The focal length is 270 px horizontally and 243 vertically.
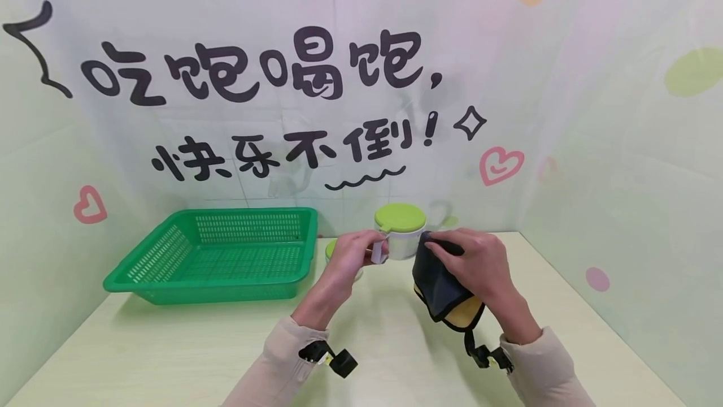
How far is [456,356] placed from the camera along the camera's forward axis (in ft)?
1.55

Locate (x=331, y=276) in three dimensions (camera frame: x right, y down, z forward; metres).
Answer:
(-0.052, 0.108, 0.352)

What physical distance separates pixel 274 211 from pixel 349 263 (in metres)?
0.40

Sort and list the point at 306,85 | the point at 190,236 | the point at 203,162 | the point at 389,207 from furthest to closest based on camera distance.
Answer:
the point at 190,236, the point at 203,162, the point at 306,85, the point at 389,207

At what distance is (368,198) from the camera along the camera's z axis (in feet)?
2.31

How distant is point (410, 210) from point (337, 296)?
189mm

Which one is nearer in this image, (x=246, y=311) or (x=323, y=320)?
(x=323, y=320)

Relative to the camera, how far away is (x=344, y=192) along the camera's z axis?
68.1cm

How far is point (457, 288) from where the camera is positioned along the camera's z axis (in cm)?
38.9

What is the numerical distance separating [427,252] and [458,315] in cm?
11.3

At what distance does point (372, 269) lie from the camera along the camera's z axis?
658 millimetres

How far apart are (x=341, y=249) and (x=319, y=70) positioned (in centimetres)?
37.6

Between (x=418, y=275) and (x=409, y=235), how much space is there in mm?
92

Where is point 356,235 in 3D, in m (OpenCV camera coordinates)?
(-0.023, 0.058, 0.411)

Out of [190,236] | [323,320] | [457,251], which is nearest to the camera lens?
[323,320]

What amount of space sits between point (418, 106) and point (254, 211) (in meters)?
0.48

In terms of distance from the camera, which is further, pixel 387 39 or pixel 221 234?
pixel 221 234

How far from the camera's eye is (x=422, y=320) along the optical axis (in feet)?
1.75

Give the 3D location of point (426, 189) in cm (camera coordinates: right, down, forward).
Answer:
(14.3, -3.5, 69.9)

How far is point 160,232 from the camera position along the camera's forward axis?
59.6 cm

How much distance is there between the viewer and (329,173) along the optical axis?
641 millimetres

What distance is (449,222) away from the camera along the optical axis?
0.75 metres

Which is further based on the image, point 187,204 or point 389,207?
point 187,204
